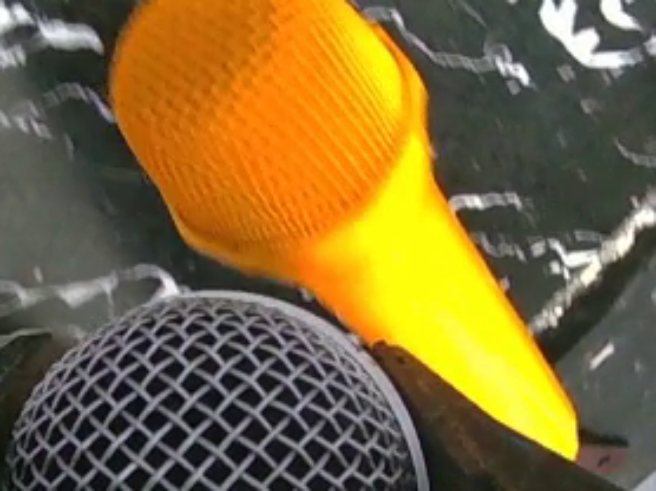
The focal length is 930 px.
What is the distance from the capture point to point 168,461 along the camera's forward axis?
0.098 m

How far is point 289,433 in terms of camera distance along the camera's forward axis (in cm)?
10.1

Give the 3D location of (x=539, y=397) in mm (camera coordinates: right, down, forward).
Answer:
(49, 36, 223)

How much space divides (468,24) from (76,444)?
0.437 feet

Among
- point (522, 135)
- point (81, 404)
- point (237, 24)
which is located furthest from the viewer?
point (522, 135)

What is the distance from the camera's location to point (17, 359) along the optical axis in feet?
0.412

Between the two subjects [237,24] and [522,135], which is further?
[522,135]

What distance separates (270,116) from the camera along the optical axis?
0.138 m

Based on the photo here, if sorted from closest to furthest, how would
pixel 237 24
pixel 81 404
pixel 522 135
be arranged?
1. pixel 81 404
2. pixel 237 24
3. pixel 522 135

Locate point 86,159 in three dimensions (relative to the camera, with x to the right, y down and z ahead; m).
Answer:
(-0.049, -0.017, 0.182)

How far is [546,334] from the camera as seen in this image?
12.32 inches

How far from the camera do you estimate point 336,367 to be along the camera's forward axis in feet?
0.367

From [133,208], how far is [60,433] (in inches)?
3.81

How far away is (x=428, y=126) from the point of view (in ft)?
0.711

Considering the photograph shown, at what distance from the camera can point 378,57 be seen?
147 millimetres

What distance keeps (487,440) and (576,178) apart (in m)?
0.164

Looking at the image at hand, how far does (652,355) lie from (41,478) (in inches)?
11.61

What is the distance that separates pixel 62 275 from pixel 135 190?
27 millimetres

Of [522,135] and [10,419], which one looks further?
[522,135]

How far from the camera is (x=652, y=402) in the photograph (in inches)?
15.02

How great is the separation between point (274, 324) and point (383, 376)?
0.018 metres

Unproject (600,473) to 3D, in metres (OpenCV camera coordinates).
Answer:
(0.110, 0.093, 0.391)
